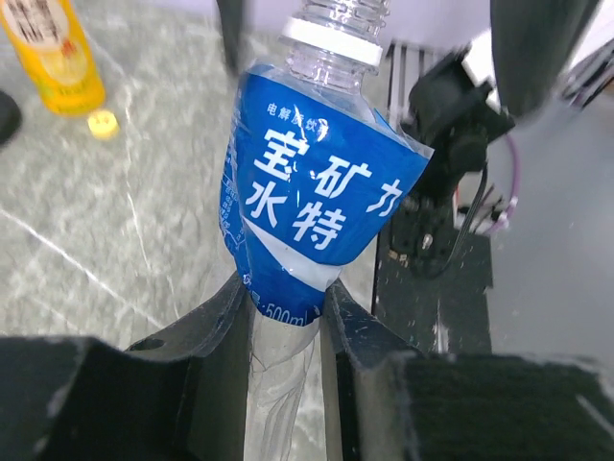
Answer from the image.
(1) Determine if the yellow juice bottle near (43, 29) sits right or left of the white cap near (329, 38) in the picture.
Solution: left
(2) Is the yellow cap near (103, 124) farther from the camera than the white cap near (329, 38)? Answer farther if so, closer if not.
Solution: farther
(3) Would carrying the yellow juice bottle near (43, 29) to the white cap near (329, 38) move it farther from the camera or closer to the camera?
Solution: closer
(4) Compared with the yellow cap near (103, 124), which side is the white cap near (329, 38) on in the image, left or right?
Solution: right
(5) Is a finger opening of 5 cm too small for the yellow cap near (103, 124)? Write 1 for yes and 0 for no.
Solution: 0
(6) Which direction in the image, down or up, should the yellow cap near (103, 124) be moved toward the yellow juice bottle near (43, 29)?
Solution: up
